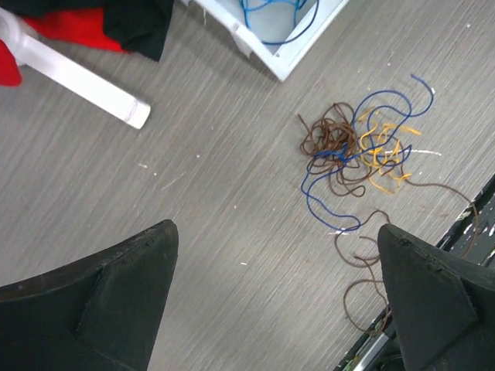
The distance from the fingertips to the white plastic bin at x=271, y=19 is 30.0 cm.
